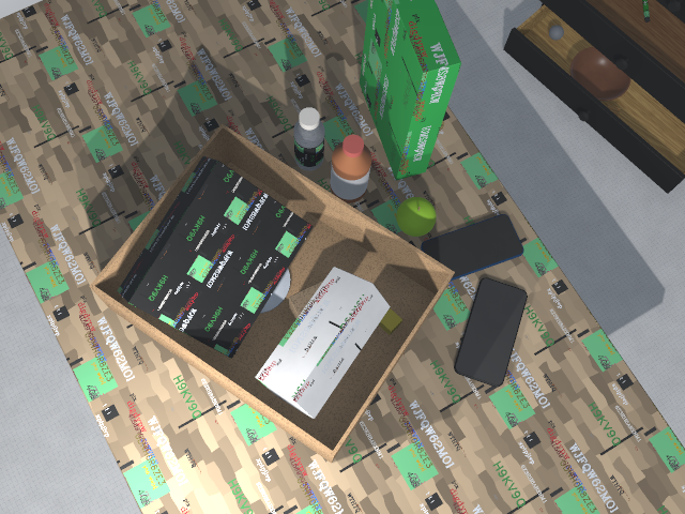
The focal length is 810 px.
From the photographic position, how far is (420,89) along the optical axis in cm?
101.7

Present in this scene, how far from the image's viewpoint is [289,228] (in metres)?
1.14

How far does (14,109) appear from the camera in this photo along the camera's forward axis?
1.30m

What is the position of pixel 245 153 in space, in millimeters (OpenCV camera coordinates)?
(-145, -155, 1206)

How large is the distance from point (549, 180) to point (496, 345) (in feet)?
3.25

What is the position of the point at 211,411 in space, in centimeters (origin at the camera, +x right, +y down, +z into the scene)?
(-18.9, 22.3, 116.2)

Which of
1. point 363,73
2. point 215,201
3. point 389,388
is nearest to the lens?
point 215,201

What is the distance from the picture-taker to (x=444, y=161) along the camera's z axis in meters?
1.30

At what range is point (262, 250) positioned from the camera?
1.12 m

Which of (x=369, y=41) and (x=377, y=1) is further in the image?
(x=369, y=41)

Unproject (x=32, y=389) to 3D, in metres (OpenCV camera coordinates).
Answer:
(-0.718, 0.306, 1.865)

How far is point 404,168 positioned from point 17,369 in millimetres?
1132

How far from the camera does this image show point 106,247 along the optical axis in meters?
1.23

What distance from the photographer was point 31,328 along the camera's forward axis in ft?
6.26

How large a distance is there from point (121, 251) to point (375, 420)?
43.2 centimetres

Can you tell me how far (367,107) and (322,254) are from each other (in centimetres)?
26.7

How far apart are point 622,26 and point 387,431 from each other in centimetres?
130.3

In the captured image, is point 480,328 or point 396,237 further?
point 480,328

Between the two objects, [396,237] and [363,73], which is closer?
[396,237]

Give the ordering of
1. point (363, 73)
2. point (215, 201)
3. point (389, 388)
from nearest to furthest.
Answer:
point (215, 201), point (389, 388), point (363, 73)

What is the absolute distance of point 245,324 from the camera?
1136 mm

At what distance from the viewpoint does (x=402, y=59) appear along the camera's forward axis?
1047 mm

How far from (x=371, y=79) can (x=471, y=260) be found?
1.046 feet
